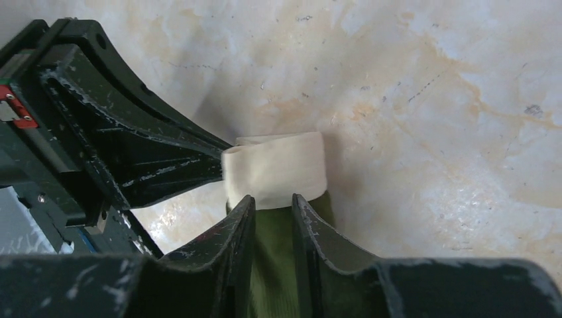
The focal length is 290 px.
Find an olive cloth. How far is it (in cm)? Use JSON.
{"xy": [273, 265], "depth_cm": 19.9}
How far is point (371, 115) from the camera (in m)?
0.18
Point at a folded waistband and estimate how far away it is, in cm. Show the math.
Pixel: (275, 169)
Edge pixels: (222, 175), (325, 167)
Apparent size = √((325 − 222)² + (175 − 167)²) = 103 px
Actual size ≈ 6.4 cm
Distance = focal length × actual size ÷ apparent size = 290 × 6.4 ÷ 103 = 18.0 cm
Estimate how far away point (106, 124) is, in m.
0.14
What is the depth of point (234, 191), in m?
0.17
